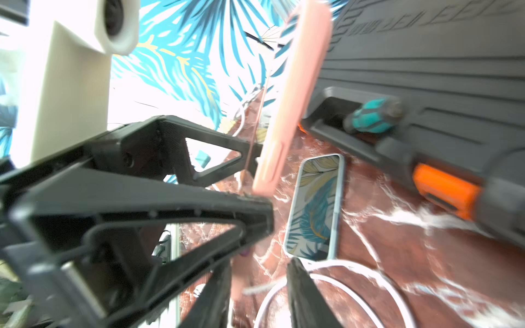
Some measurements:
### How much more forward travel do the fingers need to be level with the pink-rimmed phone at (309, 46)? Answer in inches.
0.3 in

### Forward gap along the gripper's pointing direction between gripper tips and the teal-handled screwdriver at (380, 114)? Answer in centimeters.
9.2 cm

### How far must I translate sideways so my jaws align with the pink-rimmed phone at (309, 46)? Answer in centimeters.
Right 1.6 cm

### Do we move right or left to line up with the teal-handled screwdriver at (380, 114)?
Right

